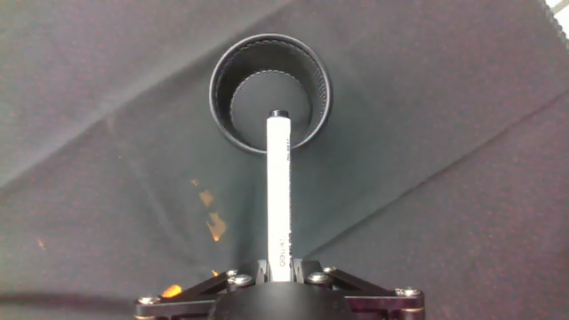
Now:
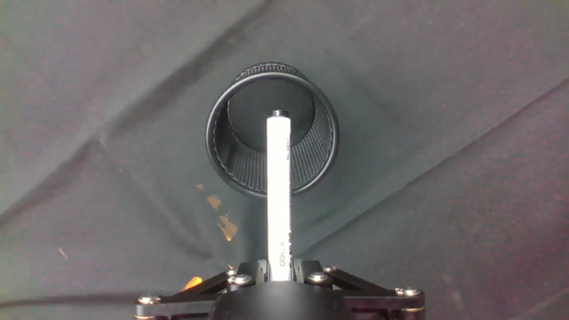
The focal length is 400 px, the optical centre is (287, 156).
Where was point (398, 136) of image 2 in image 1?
[394, 144]
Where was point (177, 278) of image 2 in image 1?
[157, 285]
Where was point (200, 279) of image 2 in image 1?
[179, 287]
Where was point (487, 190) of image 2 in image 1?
[488, 209]
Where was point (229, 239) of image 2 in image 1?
[217, 239]
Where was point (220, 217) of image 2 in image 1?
[210, 214]
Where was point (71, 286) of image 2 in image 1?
[44, 284]
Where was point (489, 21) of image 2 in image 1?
[473, 43]
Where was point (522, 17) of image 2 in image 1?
[504, 41]
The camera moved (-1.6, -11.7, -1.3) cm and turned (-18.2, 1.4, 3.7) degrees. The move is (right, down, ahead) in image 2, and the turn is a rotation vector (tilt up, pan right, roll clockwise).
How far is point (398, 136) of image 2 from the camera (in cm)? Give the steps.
In image 1: (394, 144)
Lens distortion: small
With the camera's turn undone = (394, 144) rotated by (18.2, -1.4, -3.7) degrees = (385, 4)
Parallax in y = 4 - 136 = -132 px
Pixels from centre = 4 - 156 = -152 px
Depth = (focal length · move down - pixels from centre · move ahead) / parallax = (400 · (-11.7) - (-152) · (-1.3)) / (-132) = (-4680 - 197.6) / (-132) = -4877.6 / (-132) = 37.0 cm
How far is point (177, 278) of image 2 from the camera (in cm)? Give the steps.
In image 1: (157, 285)
Lens distortion: small
With the camera's turn undone = (157, 285) rotated by (18.2, -1.4, -3.7) degrees = (157, 162)
Parallax in y = 162 - 278 = -116 px
Pixels from centre = 162 - 156 = 6 px
Depth = (focal length · move down - pixels from centre · move ahead) / parallax = (400 · (-11.7) - 6 · (-1.3)) / (-116) = (-4680 - (-7.8)) / (-116) = -4672.2 / (-116) = 40.3 cm
